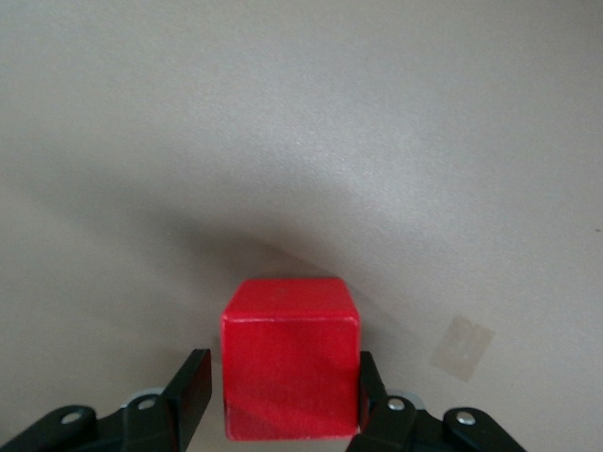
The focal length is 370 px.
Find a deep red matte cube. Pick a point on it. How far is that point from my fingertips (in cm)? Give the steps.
Where the fingertips would meet: at (281, 368), depth: about 16.4 cm
Deep red matte cube: at (289, 330), depth: about 12.9 cm
Ahead = object depth - fingertip depth = 12.9 - 16.4 = -3.5 cm
Right of the fingertips: about 0.5 cm
Down from the fingertips: about -2.7 cm
Distance = sqrt(ahead^2 + right^2 + down^2) = sqrt((-3.5)^2 + 0.5^2 + (-2.7)^2) = 4.4 cm
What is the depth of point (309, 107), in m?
0.165
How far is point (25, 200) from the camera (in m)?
0.168
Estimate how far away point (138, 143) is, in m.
0.166
